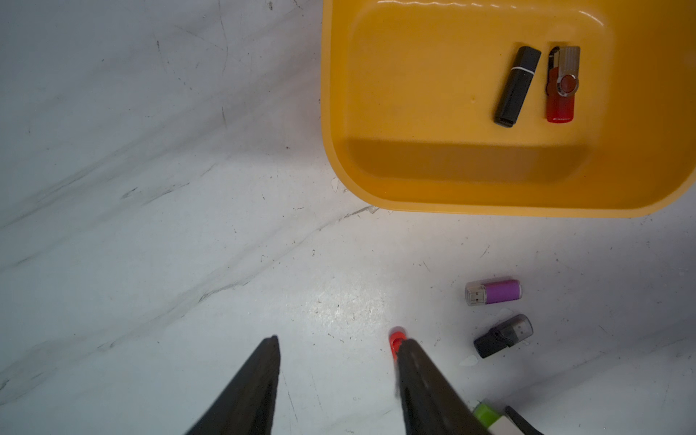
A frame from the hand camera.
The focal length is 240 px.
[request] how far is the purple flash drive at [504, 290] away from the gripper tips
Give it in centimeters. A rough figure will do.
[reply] 19cm.
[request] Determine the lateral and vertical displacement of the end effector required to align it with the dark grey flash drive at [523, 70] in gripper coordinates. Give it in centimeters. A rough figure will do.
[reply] Right 14cm, up 10cm.
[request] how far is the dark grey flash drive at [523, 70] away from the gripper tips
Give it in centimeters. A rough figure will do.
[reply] 23cm.
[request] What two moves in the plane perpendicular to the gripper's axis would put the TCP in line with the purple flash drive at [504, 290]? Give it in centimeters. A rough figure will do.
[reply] Right 15cm, down 7cm.
